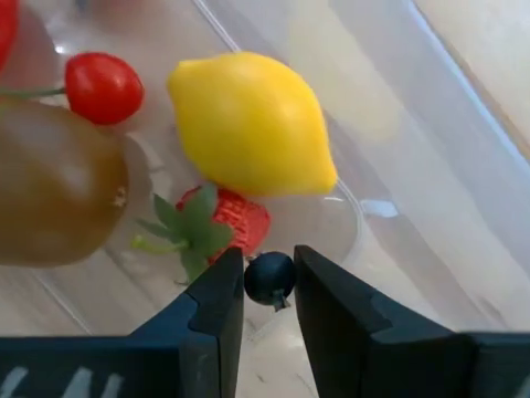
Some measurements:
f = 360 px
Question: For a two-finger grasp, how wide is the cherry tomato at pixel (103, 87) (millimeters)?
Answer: ~25 mm.

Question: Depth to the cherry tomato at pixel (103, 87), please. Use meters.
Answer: ~0.116 m.

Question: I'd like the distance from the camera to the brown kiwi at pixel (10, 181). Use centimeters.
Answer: ~10.0 cm.

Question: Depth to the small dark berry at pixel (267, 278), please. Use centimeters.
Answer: ~9.6 cm.

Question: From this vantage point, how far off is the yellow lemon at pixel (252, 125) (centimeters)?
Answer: ~10.3 cm.

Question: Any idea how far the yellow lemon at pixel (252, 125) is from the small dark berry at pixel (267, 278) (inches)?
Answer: ~1.7 in.

